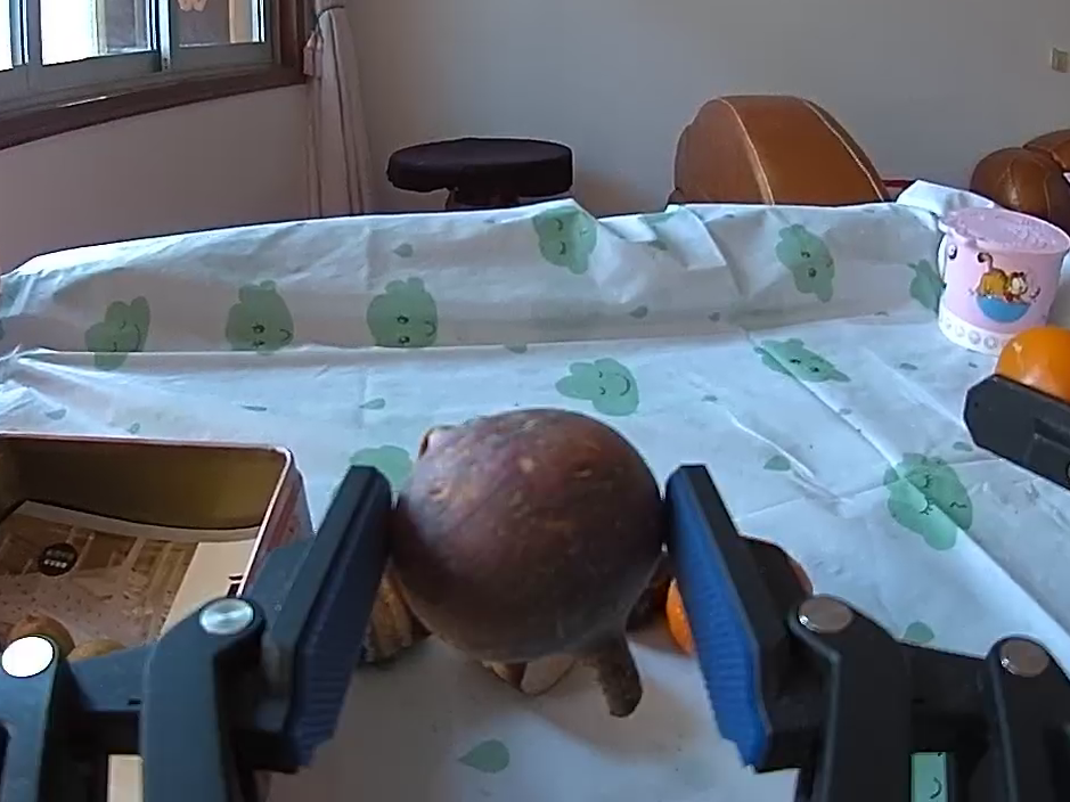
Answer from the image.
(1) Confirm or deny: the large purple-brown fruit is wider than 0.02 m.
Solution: yes
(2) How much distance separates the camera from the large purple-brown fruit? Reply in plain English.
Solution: The photo places the large purple-brown fruit at a depth of 0.101 m.
